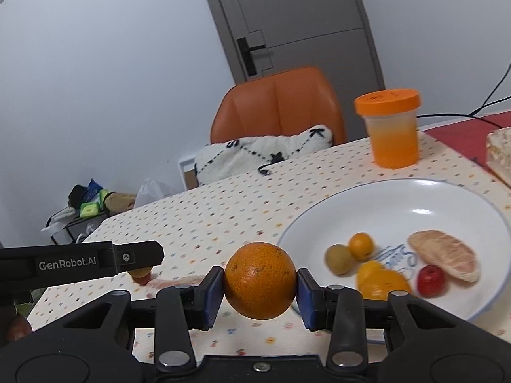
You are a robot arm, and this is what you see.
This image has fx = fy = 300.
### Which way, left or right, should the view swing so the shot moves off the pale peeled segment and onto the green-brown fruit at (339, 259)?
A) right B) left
B) left

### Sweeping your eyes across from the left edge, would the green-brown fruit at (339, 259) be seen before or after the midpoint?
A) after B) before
A) after

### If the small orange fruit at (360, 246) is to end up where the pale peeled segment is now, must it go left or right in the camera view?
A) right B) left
A) right

